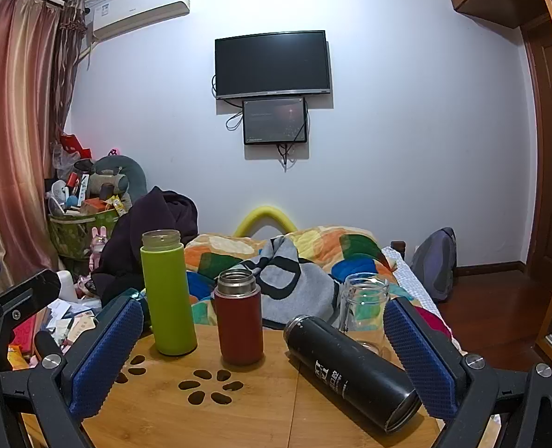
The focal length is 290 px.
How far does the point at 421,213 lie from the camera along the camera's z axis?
1.80 meters

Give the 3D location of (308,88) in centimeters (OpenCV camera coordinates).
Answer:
(21.1, -83.8, 164.4)

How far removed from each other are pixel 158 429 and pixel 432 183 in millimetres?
1991

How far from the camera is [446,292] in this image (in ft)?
5.11

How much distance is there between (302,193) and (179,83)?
1154 millimetres

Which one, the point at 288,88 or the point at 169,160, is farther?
the point at 169,160

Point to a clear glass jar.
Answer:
(362, 306)

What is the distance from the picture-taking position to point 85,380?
0.06 metres

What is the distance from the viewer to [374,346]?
35.1cm

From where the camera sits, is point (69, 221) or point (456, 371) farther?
point (69, 221)

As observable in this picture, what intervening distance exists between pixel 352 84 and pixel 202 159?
1.12 meters

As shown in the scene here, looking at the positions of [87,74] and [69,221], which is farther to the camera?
[87,74]

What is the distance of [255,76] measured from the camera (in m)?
1.65

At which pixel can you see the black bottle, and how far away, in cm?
(353, 374), 26.0 cm

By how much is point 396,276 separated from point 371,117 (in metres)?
1.12

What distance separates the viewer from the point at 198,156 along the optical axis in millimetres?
1875

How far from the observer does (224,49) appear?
5.319 feet

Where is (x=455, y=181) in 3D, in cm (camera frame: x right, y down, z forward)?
(126.0, -29.4, 171.8)

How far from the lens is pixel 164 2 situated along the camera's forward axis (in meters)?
1.47
